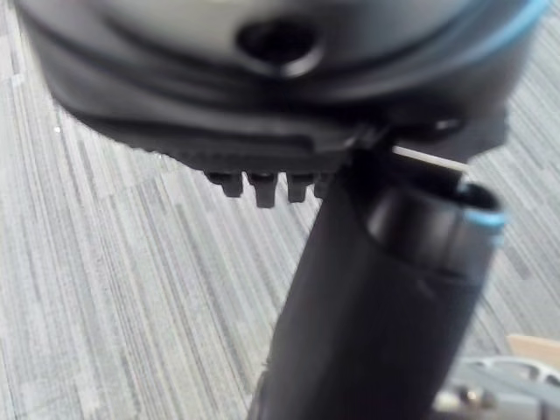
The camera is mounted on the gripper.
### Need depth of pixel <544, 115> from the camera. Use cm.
67.5 centimeters

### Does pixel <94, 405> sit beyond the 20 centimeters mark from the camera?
yes

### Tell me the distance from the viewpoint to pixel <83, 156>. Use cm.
63.4 centimeters

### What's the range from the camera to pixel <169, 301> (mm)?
550 millimeters

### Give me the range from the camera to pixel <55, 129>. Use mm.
653 millimeters

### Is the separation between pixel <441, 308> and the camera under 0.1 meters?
yes

